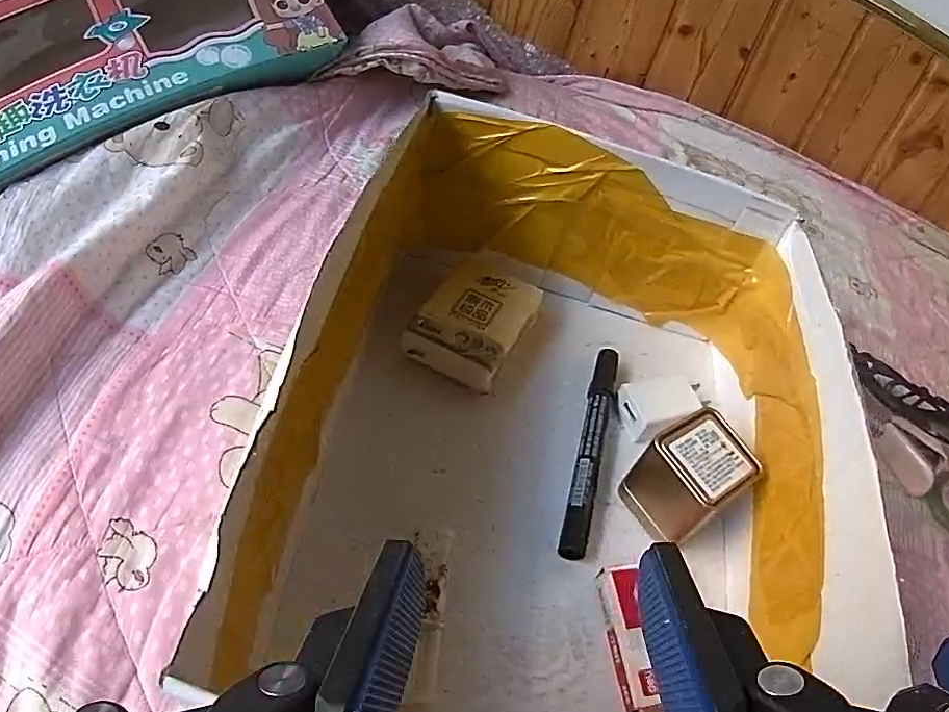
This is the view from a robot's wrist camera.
the small gold tin aperture needed	46 millimeters
physical length of the small gold tin	67 millimeters
closest to lens, the black marker or the small gold tin	the small gold tin
real distance the small gold tin @ 694,468 to the black marker @ 601,393	82 millimeters
